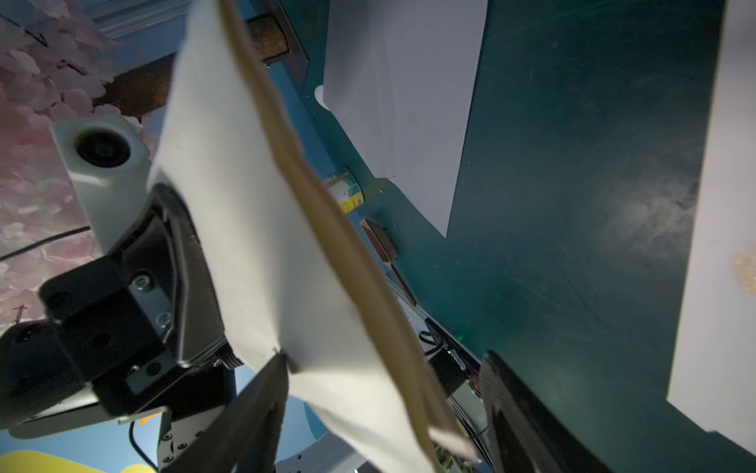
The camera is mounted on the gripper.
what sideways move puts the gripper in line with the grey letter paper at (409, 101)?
right 24 mm
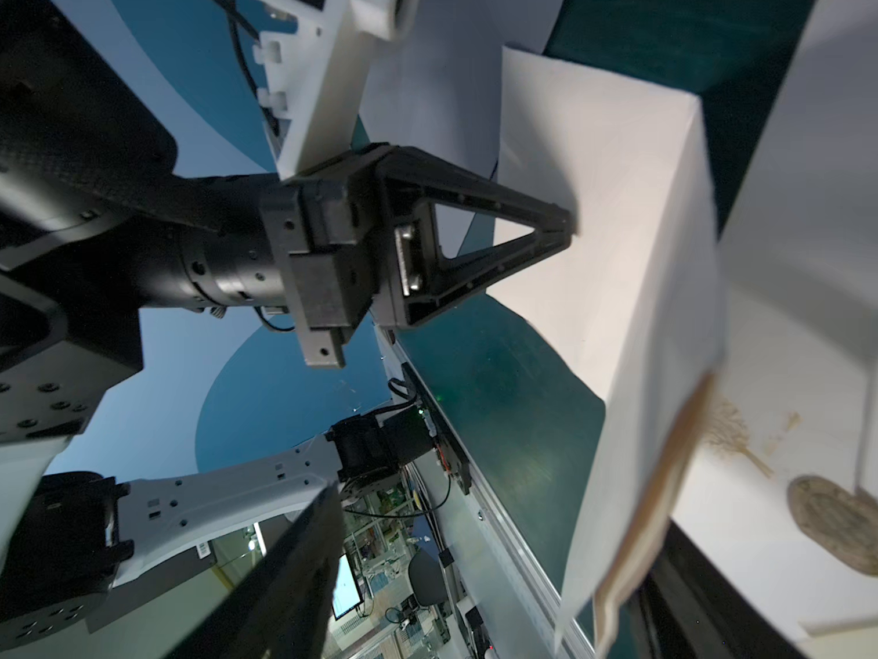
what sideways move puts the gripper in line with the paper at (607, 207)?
right 49 mm
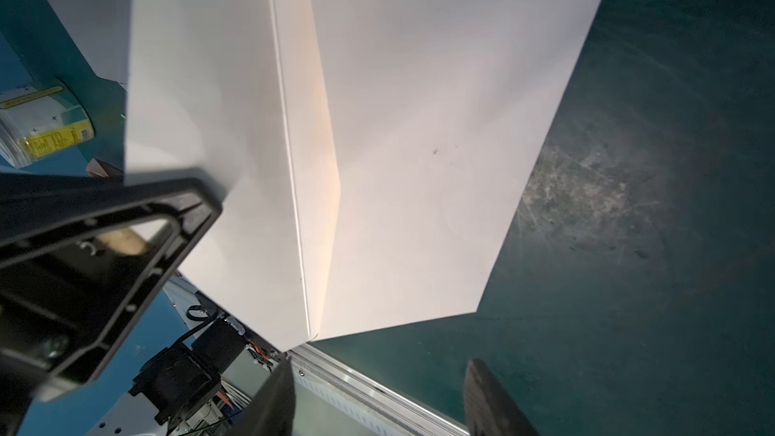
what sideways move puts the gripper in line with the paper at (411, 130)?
right 18 mm
